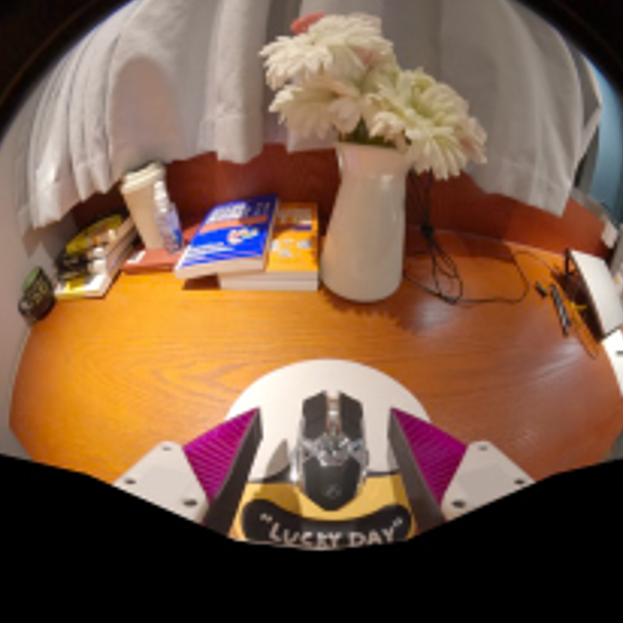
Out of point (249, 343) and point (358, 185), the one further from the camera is point (249, 343).
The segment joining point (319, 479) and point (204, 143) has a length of 52.3 centimeters.
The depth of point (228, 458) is 10.1 centimeters.
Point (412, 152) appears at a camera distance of 16.6 centimeters.
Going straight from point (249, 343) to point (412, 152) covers 28.1 centimeters.
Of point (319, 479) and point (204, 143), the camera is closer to point (319, 479).
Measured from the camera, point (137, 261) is 42.0 centimeters away.
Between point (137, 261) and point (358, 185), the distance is 41.6 centimeters.
